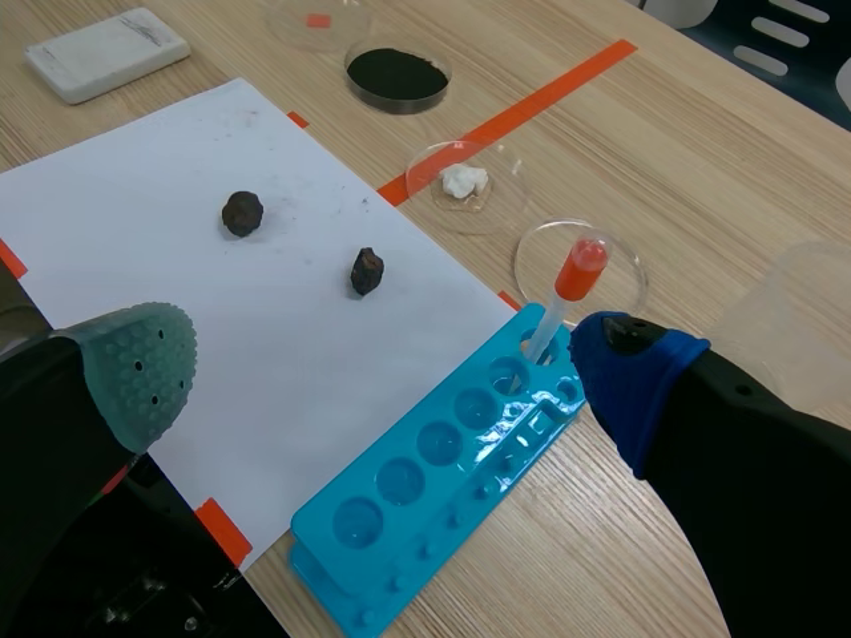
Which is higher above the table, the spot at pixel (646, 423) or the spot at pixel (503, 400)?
the spot at pixel (646, 423)
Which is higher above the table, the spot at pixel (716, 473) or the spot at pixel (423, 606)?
the spot at pixel (716, 473)
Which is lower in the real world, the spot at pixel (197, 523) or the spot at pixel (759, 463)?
the spot at pixel (197, 523)
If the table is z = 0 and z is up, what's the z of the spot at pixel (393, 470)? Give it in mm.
70 mm
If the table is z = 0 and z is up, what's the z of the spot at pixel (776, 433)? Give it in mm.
215 mm
